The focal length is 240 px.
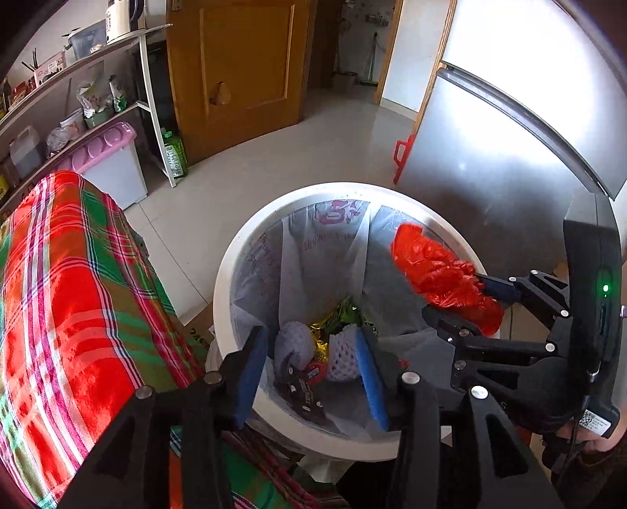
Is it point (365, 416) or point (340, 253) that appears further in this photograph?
point (340, 253)

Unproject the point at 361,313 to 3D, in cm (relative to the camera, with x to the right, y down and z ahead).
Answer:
(8.0, 6.7, 36.1)

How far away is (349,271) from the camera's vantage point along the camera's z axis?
31.5cm

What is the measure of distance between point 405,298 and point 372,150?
124.7cm

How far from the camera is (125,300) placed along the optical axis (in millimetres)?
151

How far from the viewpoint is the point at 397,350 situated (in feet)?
0.907

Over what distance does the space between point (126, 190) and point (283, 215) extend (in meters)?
0.947

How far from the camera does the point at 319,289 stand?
1.026ft

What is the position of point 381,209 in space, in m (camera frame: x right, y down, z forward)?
(0.077, -0.064, 0.246)

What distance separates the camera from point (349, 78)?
2.202 m

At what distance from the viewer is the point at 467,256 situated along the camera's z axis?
201 millimetres

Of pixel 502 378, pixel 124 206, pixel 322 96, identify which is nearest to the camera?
pixel 502 378

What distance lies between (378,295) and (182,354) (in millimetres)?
264

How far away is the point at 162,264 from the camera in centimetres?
70.6

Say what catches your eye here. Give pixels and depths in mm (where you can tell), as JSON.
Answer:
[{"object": "white round trash bin", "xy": [235, 259], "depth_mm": 175}, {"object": "gold-green wrapper", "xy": [333, 321], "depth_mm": 323}, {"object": "red-green plaid cloth", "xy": [67, 298]}, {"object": "steel fridge", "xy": [490, 165], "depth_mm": 362}]

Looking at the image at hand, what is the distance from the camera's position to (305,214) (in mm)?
234

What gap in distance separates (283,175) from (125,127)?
77.7 centimetres

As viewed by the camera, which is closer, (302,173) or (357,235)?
(357,235)
